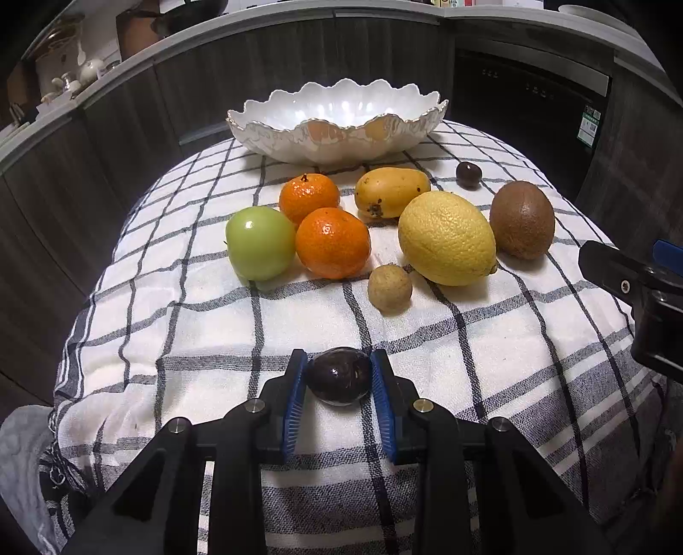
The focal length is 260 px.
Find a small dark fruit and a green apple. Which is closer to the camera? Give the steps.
Small dark fruit: at (340, 374), depth: about 10.3 cm
Green apple: at (259, 235), depth: about 14.4 cm
Depths: 10.3 < 14.4
Closer to the camera: small dark fruit
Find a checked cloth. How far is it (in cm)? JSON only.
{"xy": [169, 336], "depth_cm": 13.9}
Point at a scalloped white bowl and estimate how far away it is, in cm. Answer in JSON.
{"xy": [347, 120], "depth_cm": 36.4}
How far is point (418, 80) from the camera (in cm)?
66.8
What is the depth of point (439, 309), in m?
0.15
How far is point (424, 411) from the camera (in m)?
0.07
